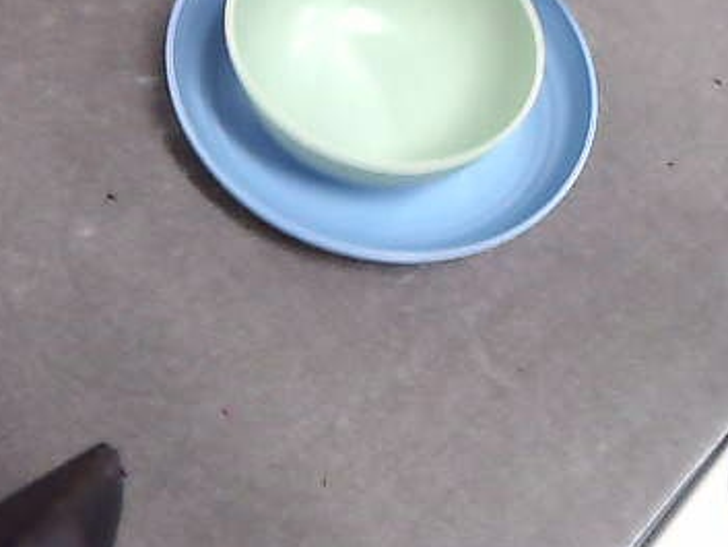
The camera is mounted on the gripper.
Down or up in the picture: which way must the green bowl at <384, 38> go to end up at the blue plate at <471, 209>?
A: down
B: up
A

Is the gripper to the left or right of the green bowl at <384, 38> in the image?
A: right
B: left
A

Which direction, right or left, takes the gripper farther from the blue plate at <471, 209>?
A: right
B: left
B

